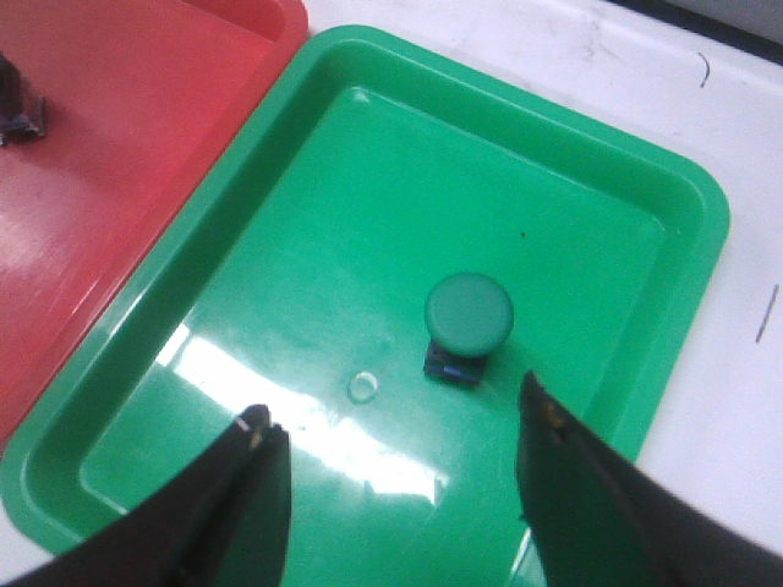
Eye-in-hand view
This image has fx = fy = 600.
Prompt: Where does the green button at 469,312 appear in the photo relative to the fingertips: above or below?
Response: Above.

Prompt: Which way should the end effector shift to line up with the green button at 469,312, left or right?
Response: Right.

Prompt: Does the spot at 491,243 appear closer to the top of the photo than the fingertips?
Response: Yes.

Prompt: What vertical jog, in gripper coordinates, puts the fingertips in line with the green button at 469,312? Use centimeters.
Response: 3.2 centimetres down.

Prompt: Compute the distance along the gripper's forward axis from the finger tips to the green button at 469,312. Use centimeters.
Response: Approx. 13.6 centimetres.

